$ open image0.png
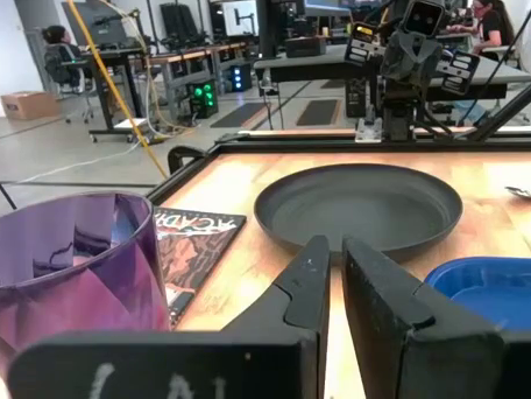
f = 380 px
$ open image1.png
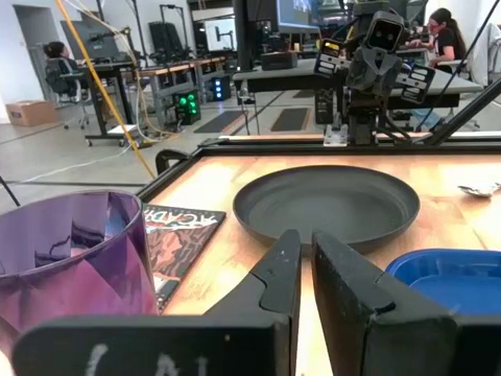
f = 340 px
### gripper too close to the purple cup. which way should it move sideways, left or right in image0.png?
Right

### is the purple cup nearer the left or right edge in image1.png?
Left

